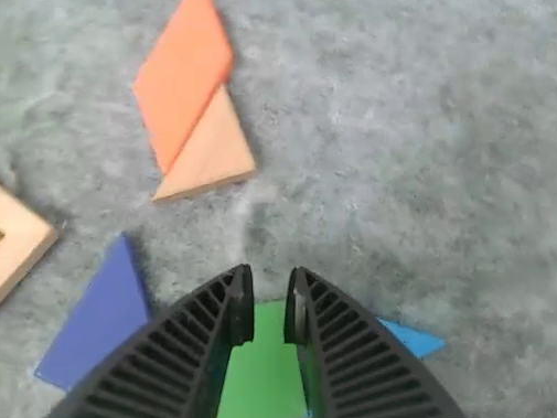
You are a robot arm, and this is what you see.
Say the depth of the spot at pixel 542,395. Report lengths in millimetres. I'd estimate 168 millimetres.
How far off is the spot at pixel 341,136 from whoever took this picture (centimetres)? I'd estimate 18.4 centimetres.
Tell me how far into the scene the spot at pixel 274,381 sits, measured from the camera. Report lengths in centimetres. 15.7 centimetres from the camera.
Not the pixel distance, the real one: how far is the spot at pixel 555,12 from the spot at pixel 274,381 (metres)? About 0.181 metres.
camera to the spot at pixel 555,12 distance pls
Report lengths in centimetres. 20.3 centimetres from the camera.
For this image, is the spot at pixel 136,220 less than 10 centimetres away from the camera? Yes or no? no
